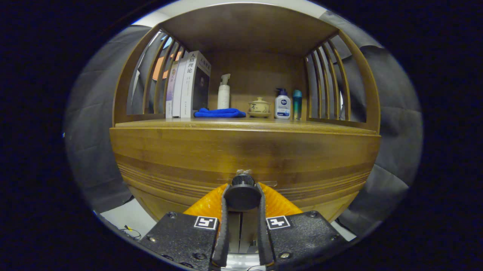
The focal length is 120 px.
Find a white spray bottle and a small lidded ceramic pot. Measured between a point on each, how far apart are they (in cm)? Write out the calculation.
White spray bottle: pixel (223, 92), depth: about 42.0 cm
Small lidded ceramic pot: pixel (259, 107), depth: about 40.2 cm
Difference across the image: about 14.8 cm
Depth difference = 42.0 - 40.2 = 1.8 cm
Straight-line distance = sqrt(difference across the image^2 + depth difference^2) = sqrt(14.8^2 + 1.8^2) = 14.9 cm
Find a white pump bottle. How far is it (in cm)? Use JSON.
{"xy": [282, 105], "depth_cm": 43.6}
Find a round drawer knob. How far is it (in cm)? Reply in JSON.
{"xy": [242, 191], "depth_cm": 10.5}
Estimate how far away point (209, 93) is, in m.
0.464
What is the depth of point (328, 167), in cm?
14.3
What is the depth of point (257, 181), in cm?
14.5
